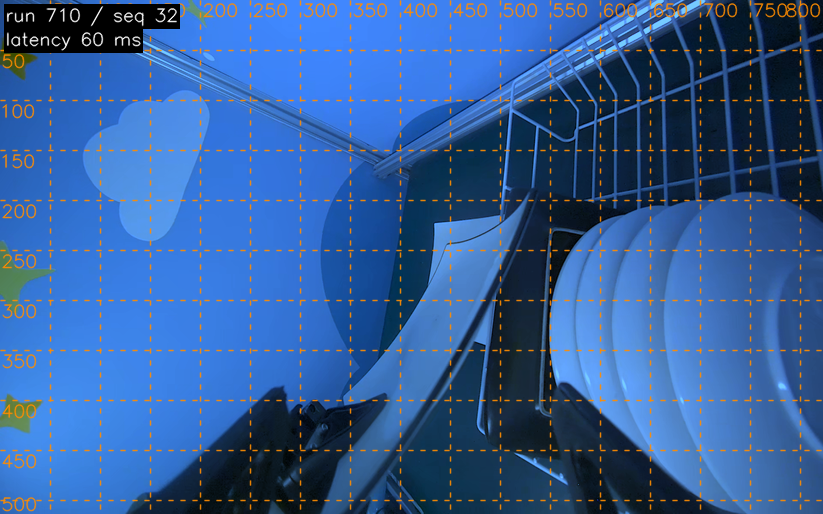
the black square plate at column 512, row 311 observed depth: 23 cm
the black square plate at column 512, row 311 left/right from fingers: 8 cm right
